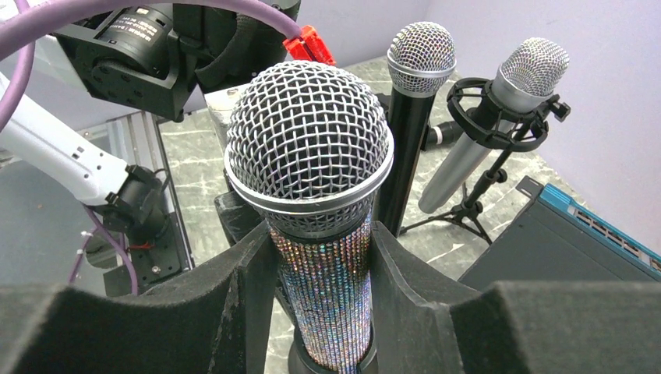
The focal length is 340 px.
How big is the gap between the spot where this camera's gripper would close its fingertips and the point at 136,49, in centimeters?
18.0

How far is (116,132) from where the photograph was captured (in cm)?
69.6

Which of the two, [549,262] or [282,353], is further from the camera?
[282,353]

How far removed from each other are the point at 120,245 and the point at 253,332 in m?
0.54

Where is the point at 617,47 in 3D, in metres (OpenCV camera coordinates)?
(0.439, -0.216, 0.522)

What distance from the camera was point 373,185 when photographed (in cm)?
9.3

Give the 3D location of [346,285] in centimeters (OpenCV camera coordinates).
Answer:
(0.4, 3.7, 12.5)

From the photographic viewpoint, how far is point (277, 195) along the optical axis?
8.8 cm

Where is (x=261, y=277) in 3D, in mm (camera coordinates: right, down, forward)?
(-26, 32, 115)

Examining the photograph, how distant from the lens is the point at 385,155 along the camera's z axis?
96 mm

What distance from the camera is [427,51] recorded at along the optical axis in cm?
23.5

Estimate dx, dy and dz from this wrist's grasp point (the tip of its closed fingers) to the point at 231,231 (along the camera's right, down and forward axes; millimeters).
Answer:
(-53, 7, 38)

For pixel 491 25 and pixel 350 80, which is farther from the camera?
pixel 491 25

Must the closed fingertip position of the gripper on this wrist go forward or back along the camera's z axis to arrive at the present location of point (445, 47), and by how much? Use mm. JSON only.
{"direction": "forward", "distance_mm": 86}

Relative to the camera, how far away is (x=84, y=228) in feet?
1.89

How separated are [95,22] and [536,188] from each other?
38.5cm

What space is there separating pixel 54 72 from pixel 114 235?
390 mm

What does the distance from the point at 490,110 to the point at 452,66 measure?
0.08 meters

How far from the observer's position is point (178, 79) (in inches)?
9.12

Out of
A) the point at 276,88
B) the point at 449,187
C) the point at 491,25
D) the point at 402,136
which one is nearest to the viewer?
the point at 276,88

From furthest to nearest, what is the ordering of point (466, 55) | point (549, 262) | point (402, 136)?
point (466, 55), point (549, 262), point (402, 136)

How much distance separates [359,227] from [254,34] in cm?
14.1

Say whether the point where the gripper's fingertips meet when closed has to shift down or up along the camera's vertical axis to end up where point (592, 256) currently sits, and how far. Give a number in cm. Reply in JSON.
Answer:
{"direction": "down", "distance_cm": 4.3}

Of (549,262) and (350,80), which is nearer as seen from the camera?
(350,80)

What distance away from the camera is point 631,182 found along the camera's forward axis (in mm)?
566

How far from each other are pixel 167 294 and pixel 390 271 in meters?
0.05

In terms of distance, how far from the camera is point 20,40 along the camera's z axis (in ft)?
0.34
